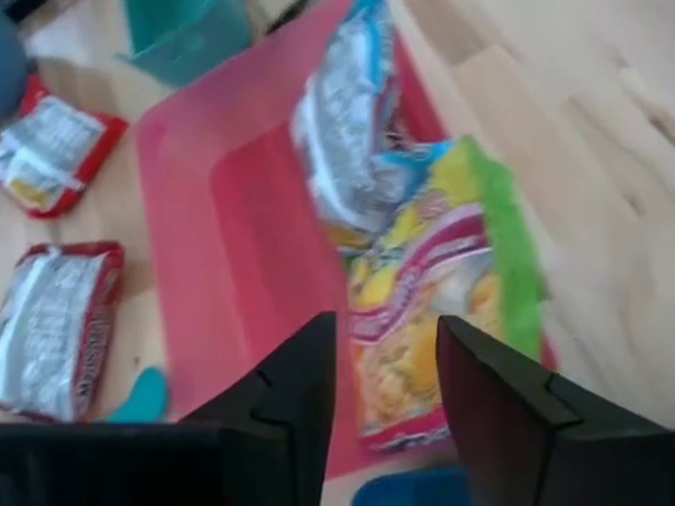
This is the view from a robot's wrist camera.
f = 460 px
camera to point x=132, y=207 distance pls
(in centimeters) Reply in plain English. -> In this image, the depth of point x=132, y=207 is roughly 39.1 centimeters.
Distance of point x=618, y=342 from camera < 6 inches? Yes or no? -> no
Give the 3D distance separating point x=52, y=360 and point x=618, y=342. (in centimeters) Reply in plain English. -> From point x=52, y=360 to point x=618, y=342 it is 36.6 centimeters.
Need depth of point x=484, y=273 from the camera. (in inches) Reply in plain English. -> Point x=484, y=273 is at a depth of 6.6 inches.
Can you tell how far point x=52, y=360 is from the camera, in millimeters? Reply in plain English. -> Seen from the camera, point x=52, y=360 lies at a depth of 331 millimeters.
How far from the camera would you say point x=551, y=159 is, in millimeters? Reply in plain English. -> From the viewpoint of this photo, point x=551, y=159 is 268 millimeters away.
